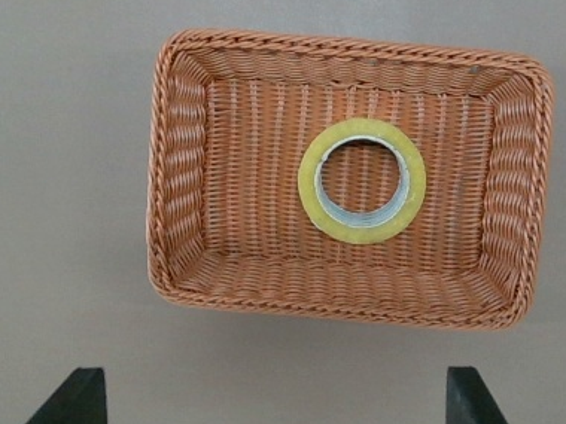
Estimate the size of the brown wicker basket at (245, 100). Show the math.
Actual size ≈ 34.1 cm
Edge pixels: (150, 162), (544, 195)
Apparent size = √((544 − 150)² + (195 − 162)²) = 395 px
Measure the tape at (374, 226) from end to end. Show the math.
Actual size ≈ 11.1 cm
Edge pixels: (298, 180), (425, 180)
Apparent size = 425 − 298 = 127 px
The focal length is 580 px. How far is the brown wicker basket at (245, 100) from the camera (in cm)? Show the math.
Distance from the camera = focal length × actual size ÷ apparent size = 580 × 34.1 ÷ 395 = 50.1 cm
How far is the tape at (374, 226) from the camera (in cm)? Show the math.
Distance from the camera = focal length × actual size ÷ apparent size = 580 × 11.1 ÷ 127 = 50.7 cm
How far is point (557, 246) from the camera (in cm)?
56.3
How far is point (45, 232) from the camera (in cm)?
57.4
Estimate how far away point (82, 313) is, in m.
0.580
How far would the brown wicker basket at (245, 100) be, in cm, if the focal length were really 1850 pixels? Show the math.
Distance from the camera = focal length × actual size ÷ apparent size = 1850 × 34.1 ÷ 395 = 159.7 cm
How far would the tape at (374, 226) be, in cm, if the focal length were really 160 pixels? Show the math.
Distance from the camera = focal length × actual size ÷ apparent size = 160 × 11.1 ÷ 127 = 14.0 cm
